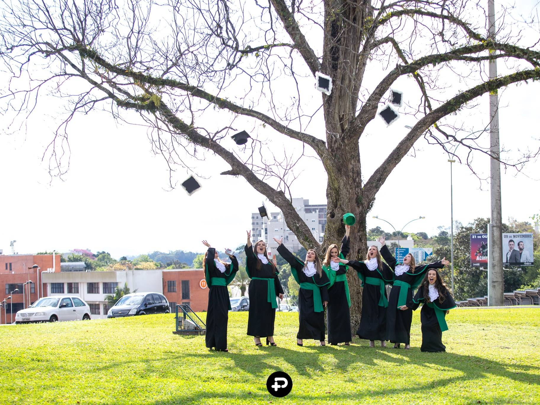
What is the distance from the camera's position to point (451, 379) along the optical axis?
708 cm

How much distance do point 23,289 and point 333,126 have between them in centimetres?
5012

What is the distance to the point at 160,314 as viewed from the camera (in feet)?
62.8

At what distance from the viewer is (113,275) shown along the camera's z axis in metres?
57.8

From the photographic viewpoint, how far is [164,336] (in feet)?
40.2

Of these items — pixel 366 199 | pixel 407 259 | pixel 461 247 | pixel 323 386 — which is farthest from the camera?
pixel 461 247

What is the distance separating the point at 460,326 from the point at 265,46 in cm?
872

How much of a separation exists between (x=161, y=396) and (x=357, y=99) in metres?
8.58

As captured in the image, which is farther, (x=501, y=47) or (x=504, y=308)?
(x=504, y=308)

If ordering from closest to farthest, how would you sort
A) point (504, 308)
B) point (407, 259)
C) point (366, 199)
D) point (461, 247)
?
1. point (407, 259)
2. point (366, 199)
3. point (504, 308)
4. point (461, 247)

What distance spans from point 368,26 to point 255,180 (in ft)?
14.0

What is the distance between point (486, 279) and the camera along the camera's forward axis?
5057 cm

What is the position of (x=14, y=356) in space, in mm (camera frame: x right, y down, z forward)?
(-3888, 2336, 8536)

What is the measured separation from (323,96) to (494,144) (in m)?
4.98

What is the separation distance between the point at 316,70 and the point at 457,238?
45.3 meters

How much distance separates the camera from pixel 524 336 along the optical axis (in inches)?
492

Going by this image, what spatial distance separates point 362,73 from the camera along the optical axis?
42.2 feet

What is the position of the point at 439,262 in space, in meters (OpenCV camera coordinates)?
(2.99, 1.06, 9.77)

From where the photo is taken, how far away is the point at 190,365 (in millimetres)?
8138

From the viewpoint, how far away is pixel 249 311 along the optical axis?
10.4 m

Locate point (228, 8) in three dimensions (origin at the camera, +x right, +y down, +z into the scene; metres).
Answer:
(-0.89, -4.13, 11.89)

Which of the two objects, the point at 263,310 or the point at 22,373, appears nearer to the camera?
the point at 22,373
